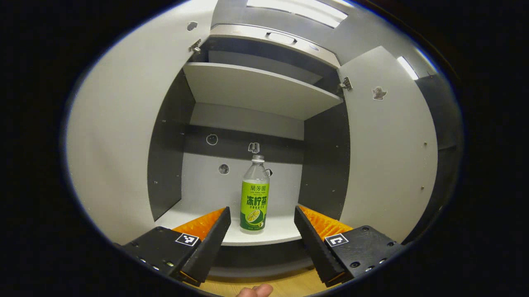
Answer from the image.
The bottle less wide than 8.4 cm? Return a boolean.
true
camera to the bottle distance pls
25.3 cm
